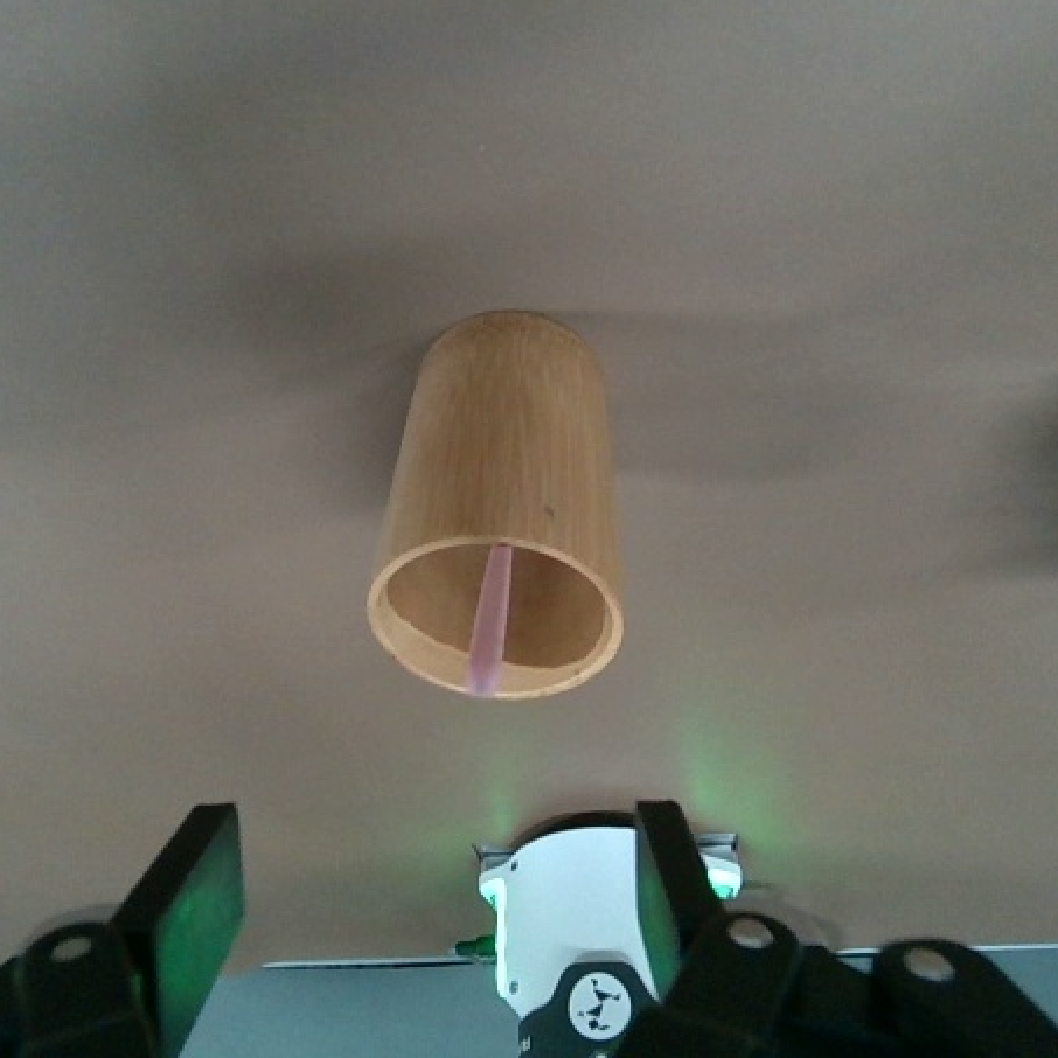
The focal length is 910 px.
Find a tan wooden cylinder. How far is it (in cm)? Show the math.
Pixel: (505, 451)
Opposite edges: (392, 480), (614, 526)
Apparent span = sqrt((614 - 392)**2 + (526 - 480)**2) = 227 px
Real span ~ 7.6 cm
Distance from the camera = focal length * real span / apparent span = 910 * 7.6 / 227 = 30.5 cm
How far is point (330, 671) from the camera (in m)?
0.521
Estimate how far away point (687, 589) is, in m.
0.459
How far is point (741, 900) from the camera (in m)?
0.680
